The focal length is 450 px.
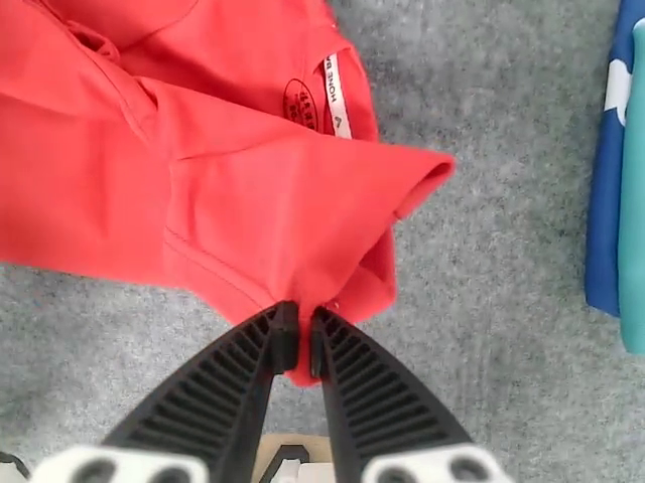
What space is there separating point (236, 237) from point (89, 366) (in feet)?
0.50

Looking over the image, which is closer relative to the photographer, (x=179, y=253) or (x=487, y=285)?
(x=179, y=253)

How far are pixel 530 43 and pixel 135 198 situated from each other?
196mm

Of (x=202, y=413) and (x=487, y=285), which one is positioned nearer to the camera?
(x=202, y=413)

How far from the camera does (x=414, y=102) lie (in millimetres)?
221

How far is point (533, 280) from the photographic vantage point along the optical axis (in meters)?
0.24

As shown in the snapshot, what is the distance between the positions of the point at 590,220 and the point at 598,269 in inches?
0.98

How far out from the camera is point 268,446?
0.28 m

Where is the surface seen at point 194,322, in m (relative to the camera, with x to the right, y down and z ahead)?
(-0.077, 0.045, 0.255)

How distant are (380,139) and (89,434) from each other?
24.4 centimetres

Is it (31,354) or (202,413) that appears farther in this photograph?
(31,354)

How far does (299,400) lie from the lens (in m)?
0.26

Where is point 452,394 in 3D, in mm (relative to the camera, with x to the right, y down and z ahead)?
(69, 87, 260)

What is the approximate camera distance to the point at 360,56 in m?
0.22

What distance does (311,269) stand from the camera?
0.499 feet

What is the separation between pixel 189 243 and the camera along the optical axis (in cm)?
19.1

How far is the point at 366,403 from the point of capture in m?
0.09

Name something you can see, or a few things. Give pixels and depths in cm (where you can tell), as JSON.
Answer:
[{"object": "collar label", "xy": [335, 95]}, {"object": "red shirt", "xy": [203, 191], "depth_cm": 18.4}]
